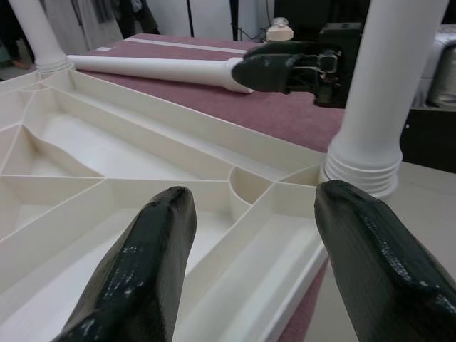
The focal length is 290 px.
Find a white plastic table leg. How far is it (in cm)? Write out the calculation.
Position in the image: (51, 60)
Edges: (27, 39), (50, 27)
Size in the image = sqrt((50 - 27)^2 + (39 - 27)^2) = 26 px
Actual size: about 3.4 cm
Distance from the camera = focal length * actual size / size in the image = 290 * 3.4 / 26 = 37.9 cm
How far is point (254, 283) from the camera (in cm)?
15.7
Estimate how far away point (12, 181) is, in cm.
20.9
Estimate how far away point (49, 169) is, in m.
0.26
